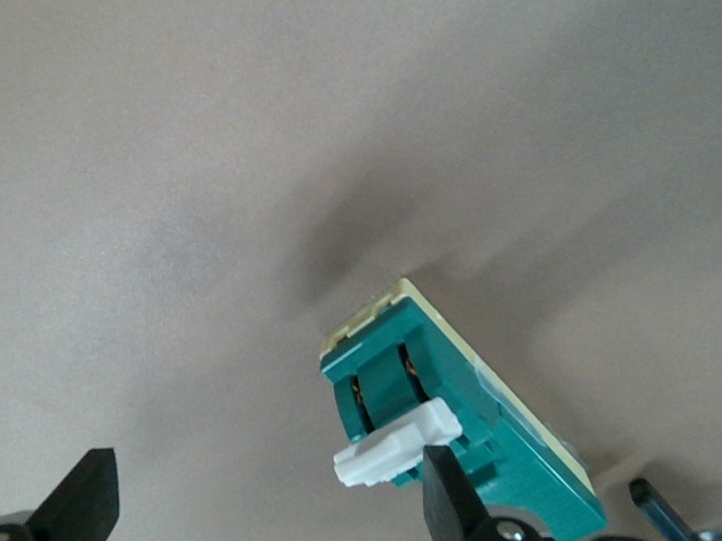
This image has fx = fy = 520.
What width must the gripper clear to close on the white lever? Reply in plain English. Around 1.5 cm, I'd say.
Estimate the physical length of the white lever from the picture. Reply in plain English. I'd say 4.3 cm.
